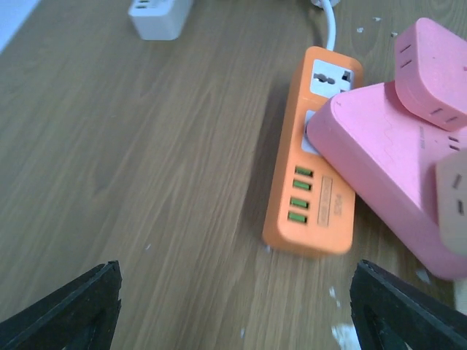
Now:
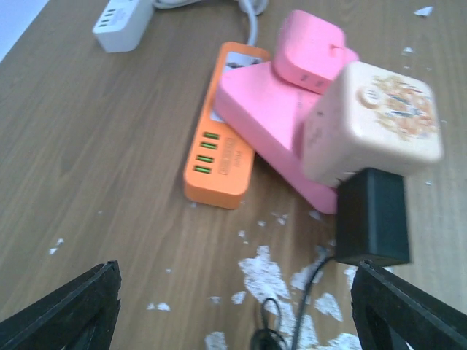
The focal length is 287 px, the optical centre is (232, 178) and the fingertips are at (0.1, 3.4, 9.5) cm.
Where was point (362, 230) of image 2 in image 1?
out of view
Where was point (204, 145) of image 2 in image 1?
[296, 184]
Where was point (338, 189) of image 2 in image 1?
out of view
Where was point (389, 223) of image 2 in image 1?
out of view
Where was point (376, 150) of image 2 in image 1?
out of view
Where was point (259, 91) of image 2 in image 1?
[376, 124]
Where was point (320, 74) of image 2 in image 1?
[460, 109]
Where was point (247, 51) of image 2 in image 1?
[336, 60]
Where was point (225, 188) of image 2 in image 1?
[326, 244]
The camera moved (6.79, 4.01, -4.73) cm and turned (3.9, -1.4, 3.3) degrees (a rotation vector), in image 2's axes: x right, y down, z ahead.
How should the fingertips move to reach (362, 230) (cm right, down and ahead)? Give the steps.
Same point in image 1: out of view, so can't triangulate
Estimated depth ≈ 14.7 cm
Right of the camera = (x - centre x) · depth / focal length = (362 - 232) · 14.7 / 287 = 6.7 cm
Down from the camera = (y - centre y) · depth / focal length = (230 - 178) · 14.7 / 287 = 2.7 cm
From the fingertips = (right, down, depth) - fingertips = (6.7, 2.7, 14.7) - (0.1, 3.4, 9.5) = (6.6, -0.7, 5.2) cm
Between the fingers? no
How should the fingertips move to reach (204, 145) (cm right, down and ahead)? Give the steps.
Same point in image 1: (296, 184)
Lens distortion: small
Corrected for the turn = (296, 184) rotated by (-3.9, 1.4, -3.3) degrees = (304, 200)
Parallax in x = 304 - 204 = 100 px
Pixels from centre = 304 - 232 = 72 px
Depth = (focal length · move right - pixels from centre · move ahead) / parallax = (287 · 6.79 - 72 · (-4.73)) / 100 = (1948.73 - (-340.56)) / 100 = 2289.29 / 100 = 22.9 cm
Right of the camera = (x - centre x) · depth / focal length = (204 - 232) · 22.9 / 287 = -2.2 cm
Down from the camera = (y - centre y) · depth / focal length = (145 - 178) · 22.9 / 287 = -2.6 cm
From the fingertips = (right, down, depth) - fingertips = (-2.2, -2.6, 22.9) - (0.1, 3.4, 9.5) = (-2.3, -6.0, 13.4) cm
Between the fingers? no
